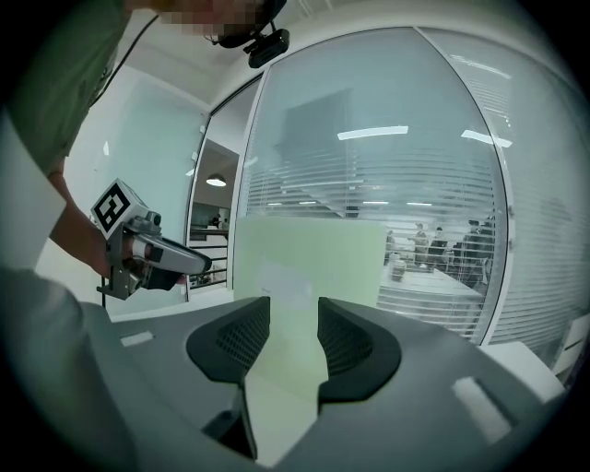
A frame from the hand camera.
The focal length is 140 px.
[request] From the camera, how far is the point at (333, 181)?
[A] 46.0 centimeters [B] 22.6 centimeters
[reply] A
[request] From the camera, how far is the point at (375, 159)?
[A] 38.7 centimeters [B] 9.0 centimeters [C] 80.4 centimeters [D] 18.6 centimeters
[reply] A
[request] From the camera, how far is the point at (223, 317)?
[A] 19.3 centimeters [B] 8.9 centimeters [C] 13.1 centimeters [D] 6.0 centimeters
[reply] D
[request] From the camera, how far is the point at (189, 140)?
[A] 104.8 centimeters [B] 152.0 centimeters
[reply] A
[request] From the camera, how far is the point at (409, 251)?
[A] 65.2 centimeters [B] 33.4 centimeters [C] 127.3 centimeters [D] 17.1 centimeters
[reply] B
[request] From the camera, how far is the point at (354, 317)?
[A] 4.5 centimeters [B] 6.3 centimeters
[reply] B
